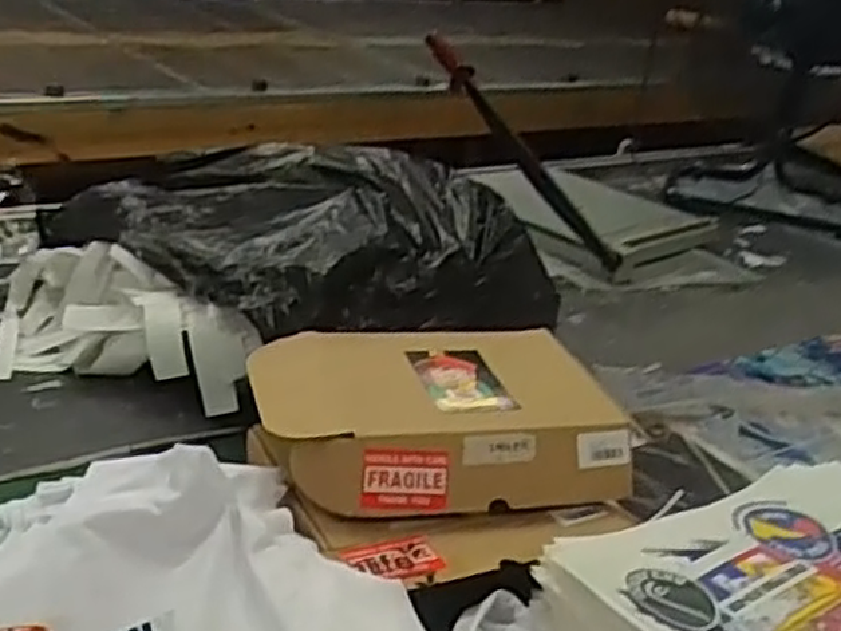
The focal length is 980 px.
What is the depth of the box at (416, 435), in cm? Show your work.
Edge pixels: (257, 425), (631, 422)
Real size ≈ 35.3 cm
Apparent size = √((631 - 257)² + (425 - 422)²) = 374 px
Distance from the camera = focal length × real size / apparent size = 980 × 35.3 / 374 = 92.5 cm
